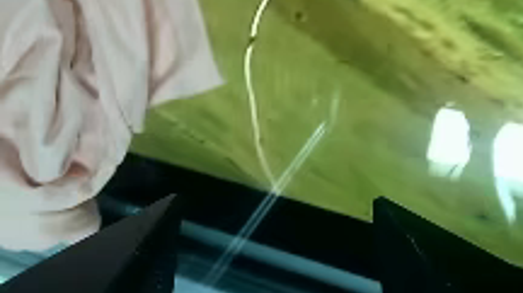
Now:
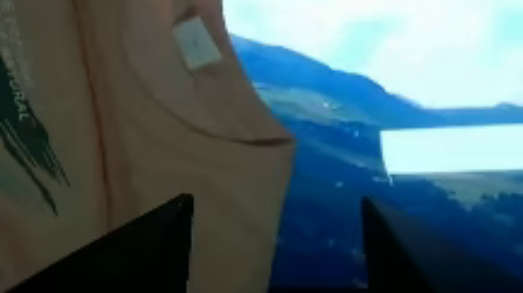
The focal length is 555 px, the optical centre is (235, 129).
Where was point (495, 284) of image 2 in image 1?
on the gripper
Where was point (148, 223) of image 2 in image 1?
on the gripper
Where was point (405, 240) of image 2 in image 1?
on the gripper
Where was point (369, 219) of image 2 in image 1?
on the gripper
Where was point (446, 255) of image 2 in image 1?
on the gripper
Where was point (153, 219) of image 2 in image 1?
on the gripper
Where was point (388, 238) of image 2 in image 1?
on the gripper
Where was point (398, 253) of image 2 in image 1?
on the gripper
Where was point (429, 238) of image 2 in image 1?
on the gripper
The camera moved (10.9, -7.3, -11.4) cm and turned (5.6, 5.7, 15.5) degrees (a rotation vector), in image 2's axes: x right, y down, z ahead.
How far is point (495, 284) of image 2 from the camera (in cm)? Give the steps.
In image 1: it moves with the camera, so can't triangulate
Estimated depth ≈ 10.8 cm
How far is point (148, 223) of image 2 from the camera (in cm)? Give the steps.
In image 1: it moves with the camera, so can't triangulate
Estimated depth ≈ 14.1 cm
